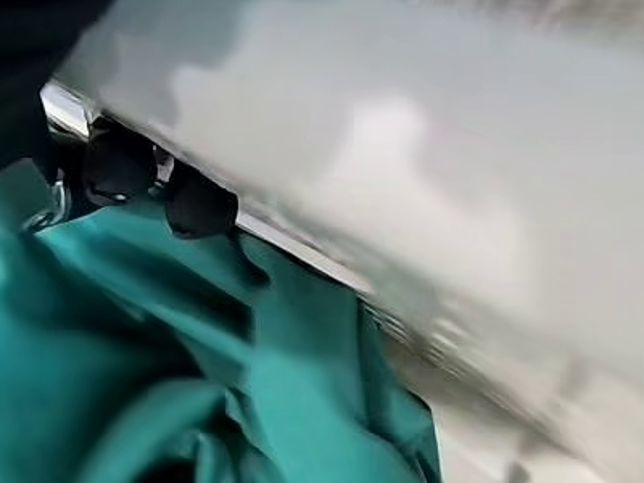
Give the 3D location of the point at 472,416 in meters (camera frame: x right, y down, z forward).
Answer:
(0.041, 0.049, 0.155)

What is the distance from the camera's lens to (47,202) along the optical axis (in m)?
0.09

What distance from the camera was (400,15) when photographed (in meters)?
0.05

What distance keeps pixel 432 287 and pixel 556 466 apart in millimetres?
118

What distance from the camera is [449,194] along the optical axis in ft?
0.19

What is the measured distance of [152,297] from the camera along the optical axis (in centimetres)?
10.9

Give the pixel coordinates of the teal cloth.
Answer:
(60, 412)

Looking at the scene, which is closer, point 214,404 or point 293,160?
point 293,160

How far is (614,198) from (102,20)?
6.3cm

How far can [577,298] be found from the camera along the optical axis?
0.195ft

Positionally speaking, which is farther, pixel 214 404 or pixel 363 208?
pixel 214 404

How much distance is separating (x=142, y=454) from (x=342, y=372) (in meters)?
0.05

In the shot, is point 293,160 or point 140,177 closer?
point 293,160

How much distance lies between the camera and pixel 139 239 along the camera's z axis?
11.0 centimetres

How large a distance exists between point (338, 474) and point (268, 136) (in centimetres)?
7.9

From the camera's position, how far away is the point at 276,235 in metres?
0.11

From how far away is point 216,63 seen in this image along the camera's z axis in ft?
0.20

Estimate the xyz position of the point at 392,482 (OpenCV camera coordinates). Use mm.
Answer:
(14, 50, 112)
